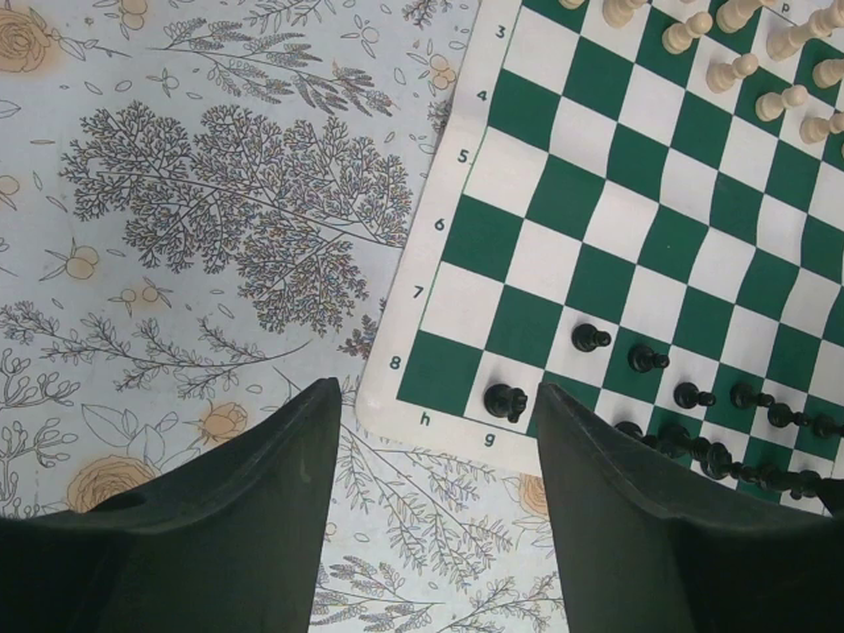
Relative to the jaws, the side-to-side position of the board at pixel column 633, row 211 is 10.8 cm to the right.
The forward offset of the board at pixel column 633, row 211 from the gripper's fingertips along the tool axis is 17.5 cm.
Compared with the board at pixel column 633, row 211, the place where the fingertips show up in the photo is lower.
